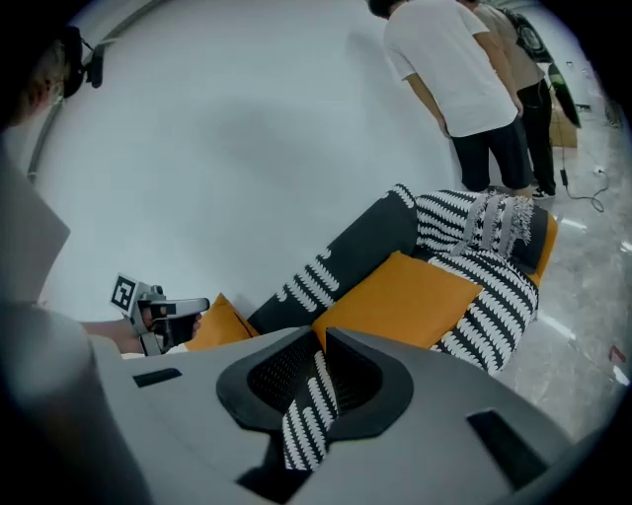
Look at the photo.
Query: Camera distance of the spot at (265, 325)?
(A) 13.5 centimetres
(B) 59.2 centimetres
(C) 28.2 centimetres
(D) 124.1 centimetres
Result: (B) 59.2 centimetres
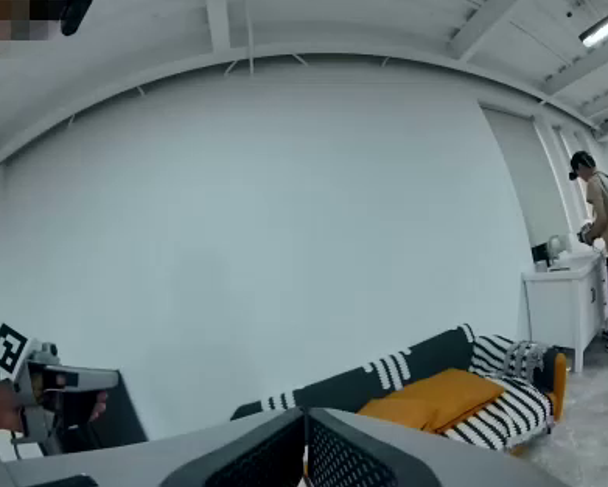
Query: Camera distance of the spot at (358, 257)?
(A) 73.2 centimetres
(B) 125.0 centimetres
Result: (B) 125.0 centimetres
